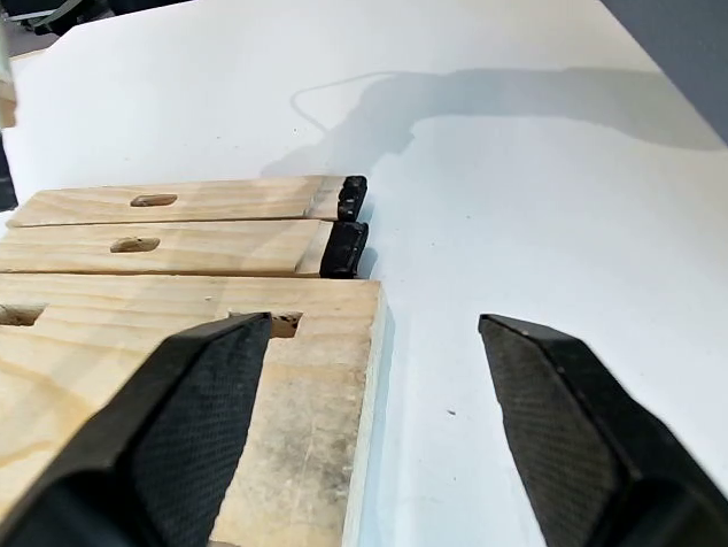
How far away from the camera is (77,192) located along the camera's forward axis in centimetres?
25.1

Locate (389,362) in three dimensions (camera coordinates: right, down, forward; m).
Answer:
(0.012, 0.041, 0.156)

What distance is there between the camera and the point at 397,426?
0.452ft

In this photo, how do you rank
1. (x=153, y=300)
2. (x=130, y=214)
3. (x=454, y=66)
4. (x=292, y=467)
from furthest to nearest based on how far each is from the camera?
(x=454, y=66) → (x=130, y=214) → (x=153, y=300) → (x=292, y=467)

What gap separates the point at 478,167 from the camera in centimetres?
22.8

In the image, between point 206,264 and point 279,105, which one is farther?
point 279,105

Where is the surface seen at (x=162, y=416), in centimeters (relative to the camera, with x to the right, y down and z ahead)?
(-3.2, 2.2, 5.4)

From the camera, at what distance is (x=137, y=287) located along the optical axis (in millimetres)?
180

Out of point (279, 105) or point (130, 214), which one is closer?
point (130, 214)

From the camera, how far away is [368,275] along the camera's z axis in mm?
189

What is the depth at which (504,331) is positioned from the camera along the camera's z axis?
8.2cm

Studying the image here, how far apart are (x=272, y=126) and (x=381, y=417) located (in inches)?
9.89

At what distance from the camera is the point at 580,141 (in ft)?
0.745

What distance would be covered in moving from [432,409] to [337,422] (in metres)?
0.045

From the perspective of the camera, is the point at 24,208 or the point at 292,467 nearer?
the point at 292,467

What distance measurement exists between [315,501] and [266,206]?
15.8cm

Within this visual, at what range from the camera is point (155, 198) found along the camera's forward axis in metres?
0.235

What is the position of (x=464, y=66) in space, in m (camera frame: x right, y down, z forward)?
(0.085, -0.174, 0.307)

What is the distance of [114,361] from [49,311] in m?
0.061

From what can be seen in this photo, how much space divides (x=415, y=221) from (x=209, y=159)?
17.8 centimetres

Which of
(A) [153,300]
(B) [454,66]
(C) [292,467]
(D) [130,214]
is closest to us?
(C) [292,467]

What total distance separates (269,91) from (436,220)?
225 millimetres

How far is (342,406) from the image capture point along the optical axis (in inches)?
4.70
